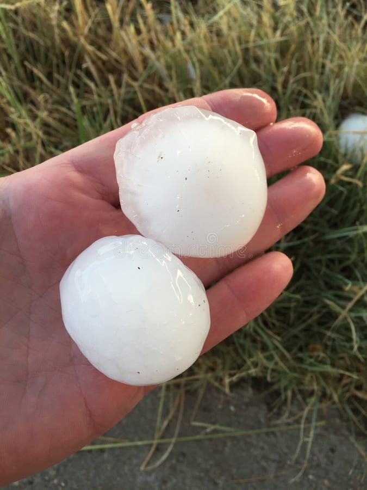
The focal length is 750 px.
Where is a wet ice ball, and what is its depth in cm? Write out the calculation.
Position in the image: (192, 181)
Opposite edges: (129, 132), (255, 231)
Size in pixels = √((255 - 129)² + (231 - 132)²) = 160 px
Physical size ≈ 5.3 cm
Distance = focal length · physical size / size in pixels = 750 · 5.3 / 160 = 24.8 cm
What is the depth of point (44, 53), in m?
0.325
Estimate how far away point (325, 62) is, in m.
0.305
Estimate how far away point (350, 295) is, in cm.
27.8
